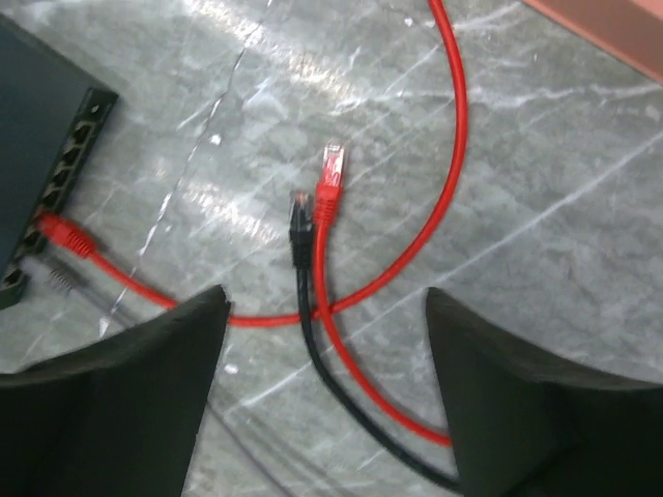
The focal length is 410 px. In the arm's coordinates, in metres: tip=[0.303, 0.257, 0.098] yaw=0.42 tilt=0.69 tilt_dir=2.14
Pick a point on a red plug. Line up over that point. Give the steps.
Red plug: pixel (329, 185)
Going straight down, the gripper lands at: (350, 249)
Error right in the image ≈ -0.009 m
Error up in the image ≈ 0.037 m
Image right, in the arm's axes = (cos(yaw), sin(yaw)) = (cos(0.42), sin(0.42)) = (0.913, 0.408)
Image up, in the arm's axes = (-sin(yaw), cos(yaw)) = (-0.408, 0.913)
Move = error right · image right + error up · image up = -0.009 · (0.913, 0.408) + 0.037 · (-0.408, 0.913) = (-0.023, 0.030) m
Goal = tip + move = (0.303, 0.257) + (-0.023, 0.030) = (0.280, 0.287) m
Distance to move = √((-0.023)² + 0.030²) = 0.038 m
Lined up before moving (within 0.02 m)? 0.038 ≥ 0.02, so no
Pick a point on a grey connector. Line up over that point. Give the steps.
Grey connector: pixel (47, 271)
Going straight down, the gripper lands at: (350, 249)
Error right in the image ≈ -0.181 m
Error up in the image ≈ -0.015 m
Image right, in the arm's axes = (cos(yaw), sin(yaw)) = (cos(0.42), sin(0.42)) = (0.913, 0.408)
Image up, in the arm's axes = (-sin(yaw), cos(yaw)) = (-0.408, 0.913)
Move = error right · image right + error up · image up = -0.181 · (0.913, 0.408) + (-0.015) · (-0.408, 0.913) = (-0.159, -0.088) m
Goal = tip + move = (0.303, 0.257) + (-0.159, -0.088) = (0.144, 0.169) m
Distance to move = √((-0.159)² + (-0.088)²) = 0.182 m
Lined up before moving (within 0.02 m)? 0.182 ≥ 0.02, so no
